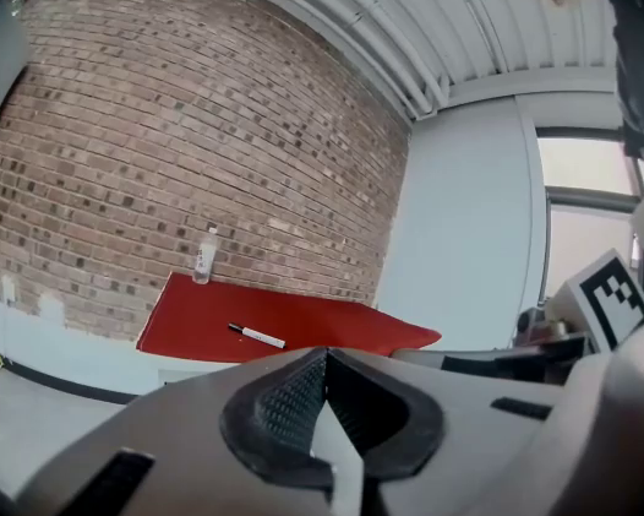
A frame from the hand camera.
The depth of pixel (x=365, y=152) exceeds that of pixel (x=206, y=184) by 0.548 m.
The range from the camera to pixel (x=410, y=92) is 1.151 m.
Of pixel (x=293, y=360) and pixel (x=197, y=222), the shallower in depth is pixel (x=293, y=360).
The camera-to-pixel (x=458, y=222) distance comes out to 1.162 m.
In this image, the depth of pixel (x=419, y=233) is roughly 1.387 m.
